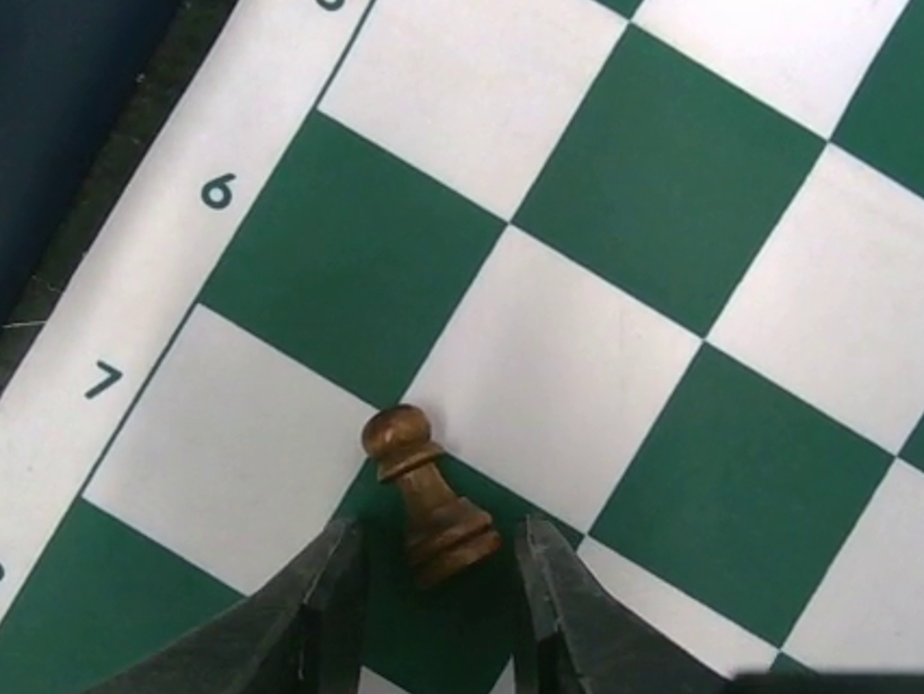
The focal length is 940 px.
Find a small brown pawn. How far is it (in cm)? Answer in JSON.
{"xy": [450, 538], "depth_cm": 14.5}
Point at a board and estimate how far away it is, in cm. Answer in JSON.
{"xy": [833, 209], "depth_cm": 15.2}
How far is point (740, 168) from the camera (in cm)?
15.2
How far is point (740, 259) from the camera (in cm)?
15.2
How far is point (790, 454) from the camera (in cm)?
15.3
